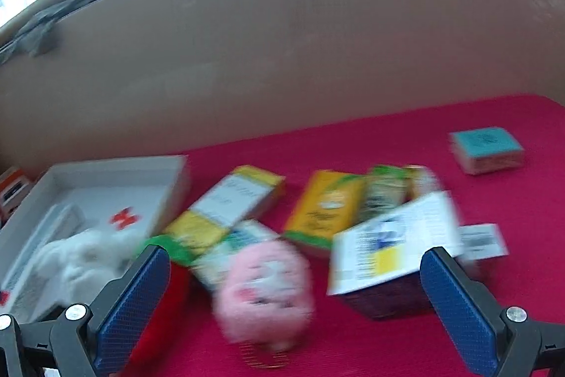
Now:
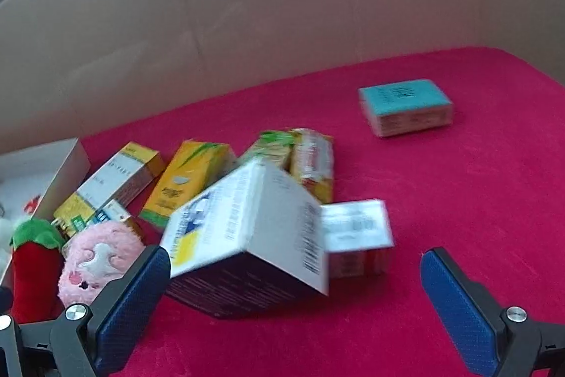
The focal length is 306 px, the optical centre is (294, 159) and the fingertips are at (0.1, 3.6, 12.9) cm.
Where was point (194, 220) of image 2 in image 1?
[385, 239]
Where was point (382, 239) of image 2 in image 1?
[500, 251]
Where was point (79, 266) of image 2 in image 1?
[250, 283]
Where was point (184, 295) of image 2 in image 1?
[370, 300]
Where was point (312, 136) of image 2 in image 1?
[428, 172]
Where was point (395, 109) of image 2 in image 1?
[484, 153]
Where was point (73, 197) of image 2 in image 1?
[191, 214]
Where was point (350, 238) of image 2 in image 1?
[479, 250]
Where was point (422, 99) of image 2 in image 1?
[501, 145]
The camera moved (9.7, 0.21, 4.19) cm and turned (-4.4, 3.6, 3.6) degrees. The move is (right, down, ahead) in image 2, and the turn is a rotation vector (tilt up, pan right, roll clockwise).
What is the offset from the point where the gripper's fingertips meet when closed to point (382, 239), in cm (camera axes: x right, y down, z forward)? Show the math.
Match in image 1: (500, 251)
Lens distortion: too large to triangulate
Depth ≈ 15.3 cm
Right of the camera ≈ 4.6 cm
Down from the camera ≈ 4.2 cm
From the fingertips = (right, down, depth) - fingertips = (4.6, 4.2, 15.3) - (0.1, 3.6, 12.9) = (4.5, 0.6, 2.4) cm
Between the fingers? no
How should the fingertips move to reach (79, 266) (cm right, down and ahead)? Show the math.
Match in image 1: (250, 283)
Lens distortion: too large to triangulate
Depth ≈ 14.5 cm
Right of the camera ≈ -13.2 cm
Down from the camera ≈ 6.6 cm
From the fingertips = (right, down, depth) - fingertips = (-13.2, 6.6, 14.5) - (0.1, 3.6, 12.9) = (-13.3, 3.0, 1.6) cm
Between the fingers? no
